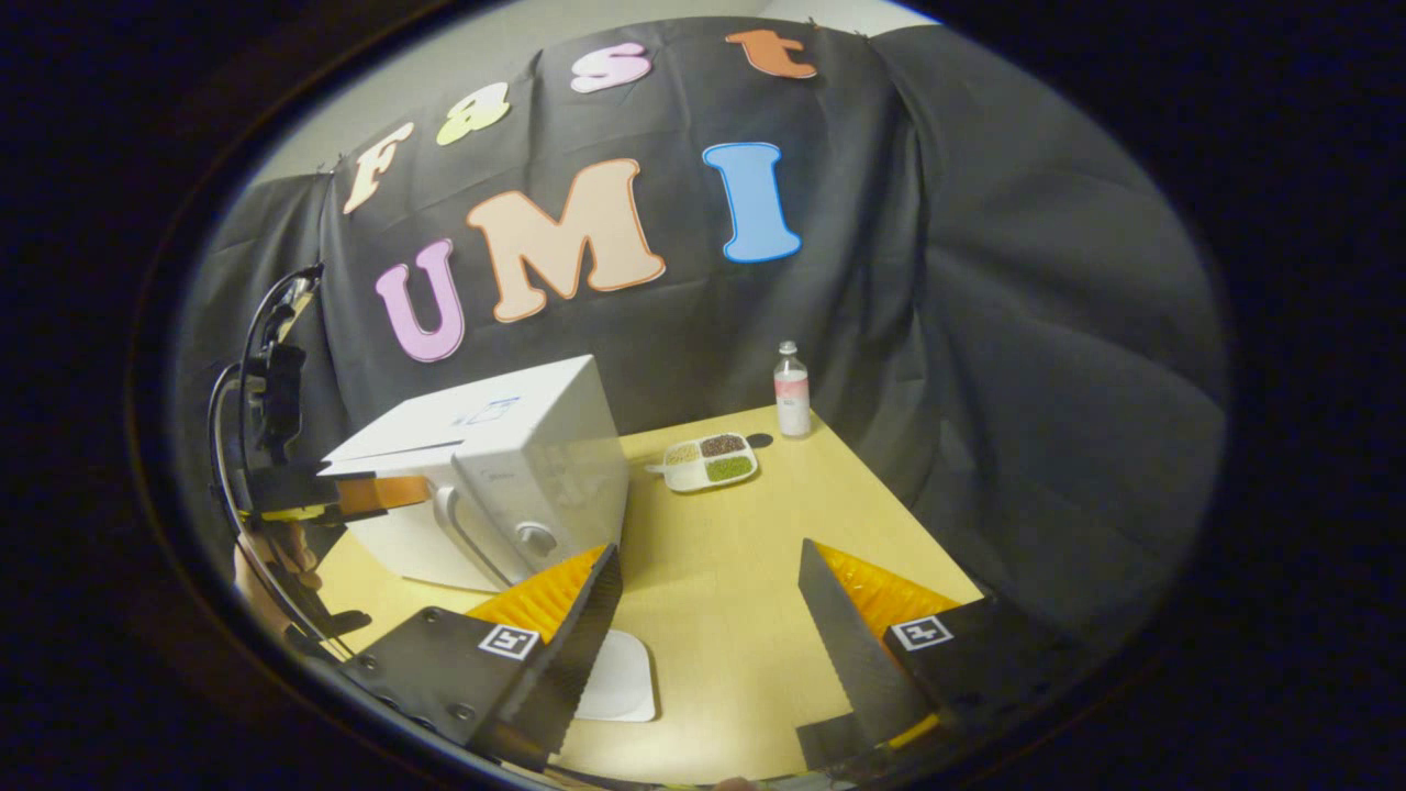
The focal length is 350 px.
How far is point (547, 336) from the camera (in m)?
0.668
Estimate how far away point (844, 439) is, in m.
0.859
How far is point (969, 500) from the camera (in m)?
0.691
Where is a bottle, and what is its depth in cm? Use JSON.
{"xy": [791, 404], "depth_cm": 60.5}
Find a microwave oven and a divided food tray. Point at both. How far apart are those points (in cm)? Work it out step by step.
Microwave oven: pixel (494, 472), depth ≈ 27.5 cm
Divided food tray: pixel (709, 461), depth ≈ 61.0 cm
Offset across the image ≈ 20.5 cm
Depth offset = 61.0 − 27.5 = 33.5 cm
Distance = √(offset across the image² + depth offset²) = √(20.5² + 33.5²) = 39.3 cm
